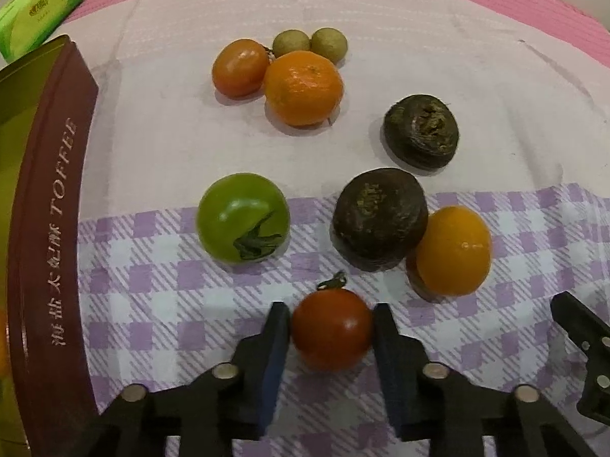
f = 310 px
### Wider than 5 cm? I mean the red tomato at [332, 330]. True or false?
false

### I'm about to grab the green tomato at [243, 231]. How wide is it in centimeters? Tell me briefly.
Approximately 3.6 cm.

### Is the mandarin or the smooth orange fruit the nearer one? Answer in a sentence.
That's the smooth orange fruit.

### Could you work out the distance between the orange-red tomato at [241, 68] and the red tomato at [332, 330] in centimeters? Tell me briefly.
Close to 13.6 cm.

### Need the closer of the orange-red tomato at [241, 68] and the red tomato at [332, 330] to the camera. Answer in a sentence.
The nearer one is the red tomato.

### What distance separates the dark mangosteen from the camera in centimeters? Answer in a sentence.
That's 12.4 cm.

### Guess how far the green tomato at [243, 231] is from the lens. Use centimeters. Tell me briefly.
Maybe 10.9 cm.

